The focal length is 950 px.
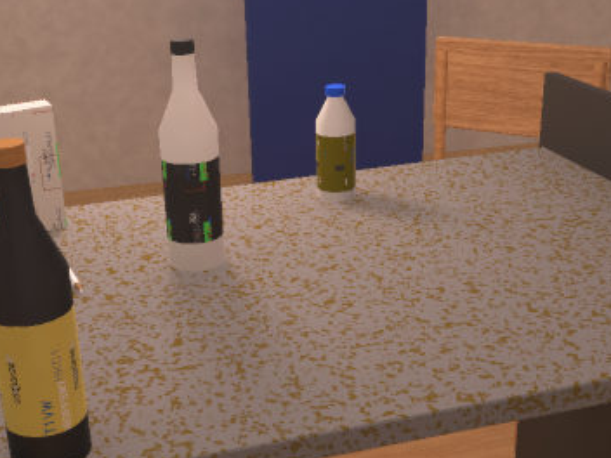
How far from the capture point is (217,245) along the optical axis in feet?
4.141

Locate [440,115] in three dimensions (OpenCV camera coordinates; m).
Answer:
(0.337, -0.286, 2.425)

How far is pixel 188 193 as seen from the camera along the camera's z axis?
3.992ft

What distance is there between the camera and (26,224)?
30.79 inches

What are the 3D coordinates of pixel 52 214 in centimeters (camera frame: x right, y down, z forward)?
(-37.8, -2.2, 140.2)

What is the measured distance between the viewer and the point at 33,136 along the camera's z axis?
1351 mm

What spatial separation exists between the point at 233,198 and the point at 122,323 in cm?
44.5

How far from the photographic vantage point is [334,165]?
1477mm

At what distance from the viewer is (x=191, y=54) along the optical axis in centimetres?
118.2

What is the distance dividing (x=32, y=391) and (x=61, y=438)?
0.057 metres

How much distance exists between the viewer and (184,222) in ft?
4.044

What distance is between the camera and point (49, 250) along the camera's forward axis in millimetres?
795

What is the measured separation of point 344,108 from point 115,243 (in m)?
0.405

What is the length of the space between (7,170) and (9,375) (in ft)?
0.598

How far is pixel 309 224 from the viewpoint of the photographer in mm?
1408

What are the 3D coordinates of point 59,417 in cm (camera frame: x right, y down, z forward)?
(-21.9, 16.8, 83.1)
